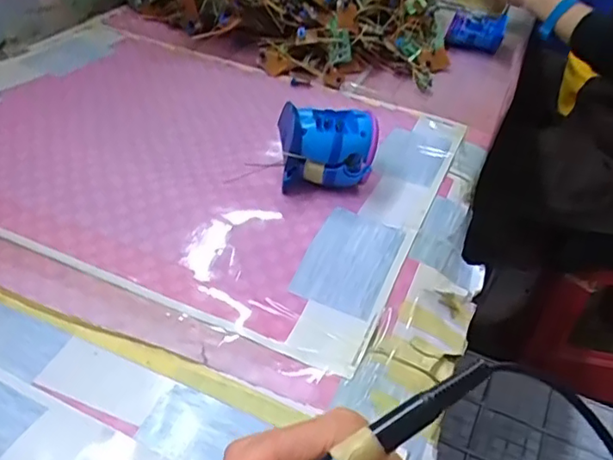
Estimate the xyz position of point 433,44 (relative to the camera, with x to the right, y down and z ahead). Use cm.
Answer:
(18.0, -26.2, 82.0)

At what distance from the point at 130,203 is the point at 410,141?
311 millimetres

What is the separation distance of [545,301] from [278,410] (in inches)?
37.69

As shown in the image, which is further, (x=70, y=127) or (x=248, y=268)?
(x=70, y=127)

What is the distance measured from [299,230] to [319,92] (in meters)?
0.276

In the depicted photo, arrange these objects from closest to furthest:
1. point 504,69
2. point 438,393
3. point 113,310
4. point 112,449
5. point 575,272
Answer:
point 438,393 → point 112,449 → point 113,310 → point 504,69 → point 575,272

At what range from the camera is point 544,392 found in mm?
955

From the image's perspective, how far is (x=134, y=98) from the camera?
26.00 inches

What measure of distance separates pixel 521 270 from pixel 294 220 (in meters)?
0.778

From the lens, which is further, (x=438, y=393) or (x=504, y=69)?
(x=504, y=69)

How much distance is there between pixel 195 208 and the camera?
51.0 cm

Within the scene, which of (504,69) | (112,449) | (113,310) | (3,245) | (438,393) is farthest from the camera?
(504,69)

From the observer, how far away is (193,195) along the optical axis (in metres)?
0.522

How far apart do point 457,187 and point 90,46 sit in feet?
1.626

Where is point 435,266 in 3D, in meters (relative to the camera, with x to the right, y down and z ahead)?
(0.109, 0.031, 0.490)

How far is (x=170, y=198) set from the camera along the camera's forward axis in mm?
517

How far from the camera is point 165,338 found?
1.393 ft

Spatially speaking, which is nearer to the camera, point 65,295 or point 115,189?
point 65,295

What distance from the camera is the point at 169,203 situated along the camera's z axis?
0.512 meters

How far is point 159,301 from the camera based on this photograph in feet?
1.489

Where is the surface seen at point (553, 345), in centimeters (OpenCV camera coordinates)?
(54.6, 25.6, 128.4)

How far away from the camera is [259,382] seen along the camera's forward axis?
1.315ft

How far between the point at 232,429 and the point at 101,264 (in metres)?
0.192
